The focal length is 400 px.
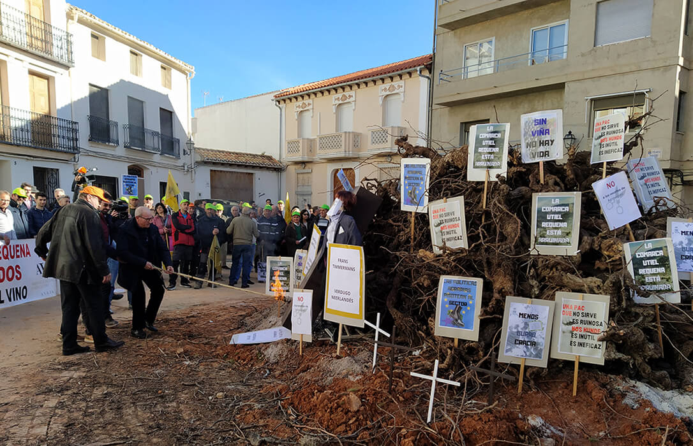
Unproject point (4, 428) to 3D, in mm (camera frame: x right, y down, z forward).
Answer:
(-2710, 1632, 3205)

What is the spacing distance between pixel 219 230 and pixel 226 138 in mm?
23226

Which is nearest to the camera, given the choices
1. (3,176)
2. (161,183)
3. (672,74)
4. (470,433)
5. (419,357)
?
(470,433)

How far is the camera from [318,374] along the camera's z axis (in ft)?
13.5

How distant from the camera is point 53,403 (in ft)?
11.8

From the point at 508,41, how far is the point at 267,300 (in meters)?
13.6

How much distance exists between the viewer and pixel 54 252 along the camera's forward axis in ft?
15.4

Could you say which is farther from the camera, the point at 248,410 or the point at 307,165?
the point at 307,165

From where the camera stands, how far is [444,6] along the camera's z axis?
656 inches

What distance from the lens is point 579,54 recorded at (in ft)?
43.9

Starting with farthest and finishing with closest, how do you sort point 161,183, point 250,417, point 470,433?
point 161,183, point 250,417, point 470,433

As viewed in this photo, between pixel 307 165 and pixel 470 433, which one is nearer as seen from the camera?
pixel 470 433

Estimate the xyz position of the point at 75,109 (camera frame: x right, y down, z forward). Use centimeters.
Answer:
(-1118, -467, 1667)

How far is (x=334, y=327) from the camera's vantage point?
5211 mm

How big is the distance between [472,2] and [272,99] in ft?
47.9

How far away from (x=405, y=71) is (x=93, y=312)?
17694 millimetres

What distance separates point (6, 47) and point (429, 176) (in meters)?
16.9

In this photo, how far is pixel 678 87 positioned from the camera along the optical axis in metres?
11.8

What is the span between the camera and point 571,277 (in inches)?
145

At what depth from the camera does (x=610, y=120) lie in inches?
167

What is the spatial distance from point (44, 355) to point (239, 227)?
486cm

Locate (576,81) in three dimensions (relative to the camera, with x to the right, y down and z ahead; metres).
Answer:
(7.65, -4.70, 13.44)
